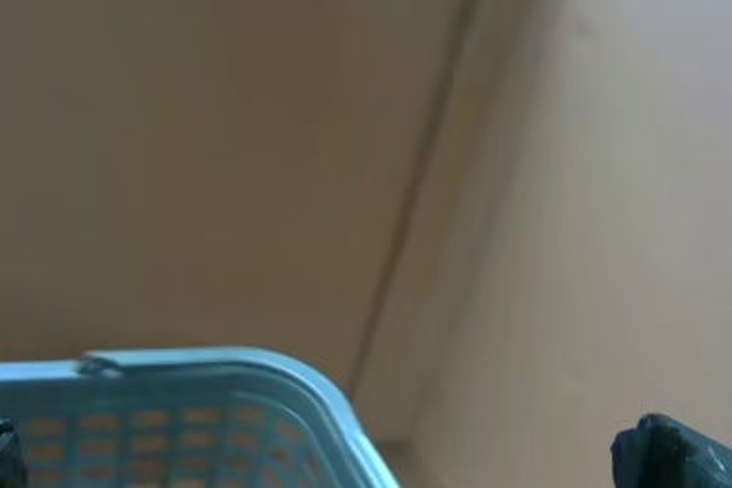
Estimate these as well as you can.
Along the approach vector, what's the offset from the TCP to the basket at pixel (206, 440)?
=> 0.287 m
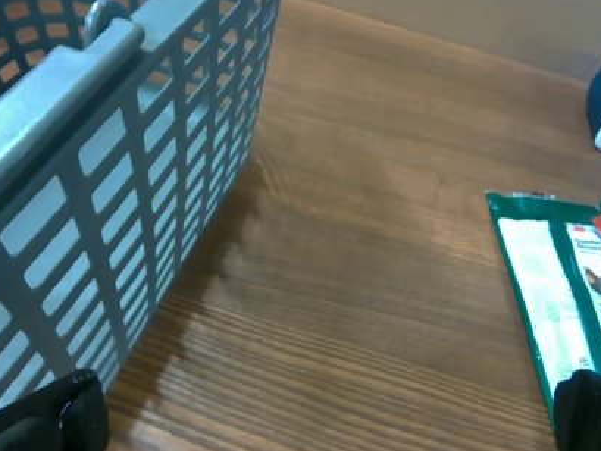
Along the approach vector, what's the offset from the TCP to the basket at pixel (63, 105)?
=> 0.061 m
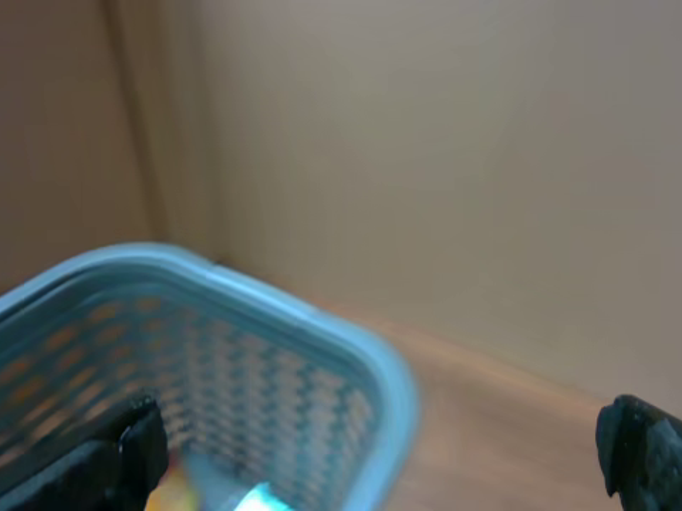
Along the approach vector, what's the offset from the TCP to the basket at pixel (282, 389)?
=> 0.225 m
